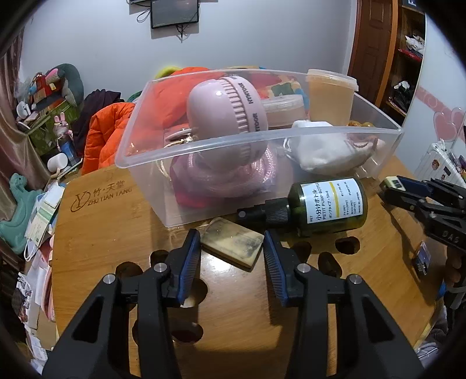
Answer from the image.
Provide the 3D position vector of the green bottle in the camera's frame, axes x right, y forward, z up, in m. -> [0.064, 0.102, -0.011]
